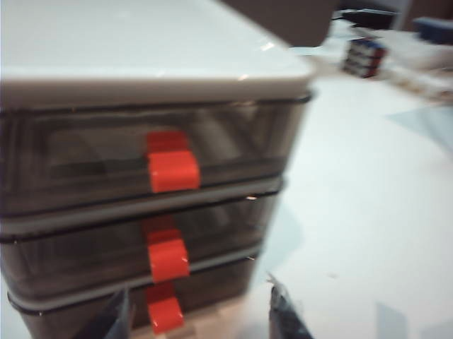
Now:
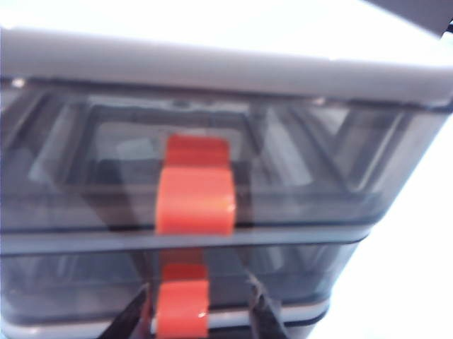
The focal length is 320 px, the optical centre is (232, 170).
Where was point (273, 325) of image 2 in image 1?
on the gripper
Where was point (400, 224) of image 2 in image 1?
[311, 174]
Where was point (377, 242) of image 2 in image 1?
[294, 188]
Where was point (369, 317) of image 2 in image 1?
[290, 238]
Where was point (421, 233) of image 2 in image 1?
[325, 178]
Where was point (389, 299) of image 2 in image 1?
[303, 225]
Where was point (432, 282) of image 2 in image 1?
[333, 210]
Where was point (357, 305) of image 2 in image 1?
[281, 232]
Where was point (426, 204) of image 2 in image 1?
[329, 158]
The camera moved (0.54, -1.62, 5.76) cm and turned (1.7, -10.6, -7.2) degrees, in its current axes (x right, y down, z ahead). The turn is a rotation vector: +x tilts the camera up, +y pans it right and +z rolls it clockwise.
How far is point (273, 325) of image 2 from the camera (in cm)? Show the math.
Same point in image 1: it moves with the camera, so can't triangulate
Depth ≈ 8.0 cm
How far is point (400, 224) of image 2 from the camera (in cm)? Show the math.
Same point in image 1: (311, 174)
Lens distortion: small
Corrected for the turn = (311, 174) rotated by (-1.7, 10.6, 7.2) degrees = (376, 199)
Disparity in y = 199 - 224 = -25 px
Pixels from centre = 199 - 170 = 29 px
Depth = (focal length · move down - pixels from centre · move ahead) / disparity = (320 · (-1.62) - 29 · 5.76) / (-25) = (-518.4 - 167.04) / (-25) = -685.44 / (-25) = 27.4 cm
